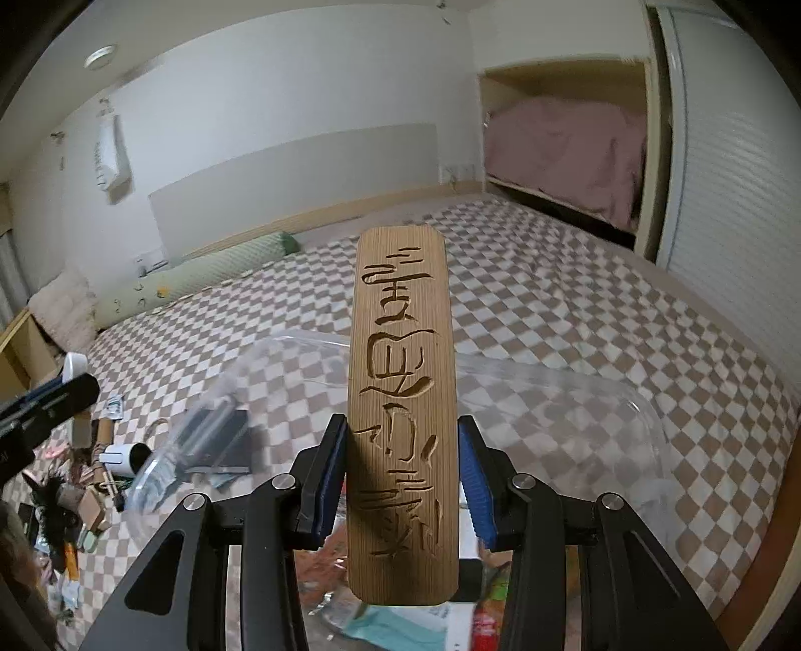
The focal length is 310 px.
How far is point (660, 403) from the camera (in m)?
0.364
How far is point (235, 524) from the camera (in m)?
0.062
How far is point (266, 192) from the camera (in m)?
0.971
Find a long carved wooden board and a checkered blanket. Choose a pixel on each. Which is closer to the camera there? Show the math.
Long carved wooden board: at (401, 383), depth ~ 11.8 cm
Checkered blanket: at (538, 292), depth ~ 65.5 cm
Comparison: 11.8 < 65.5
Answer: long carved wooden board
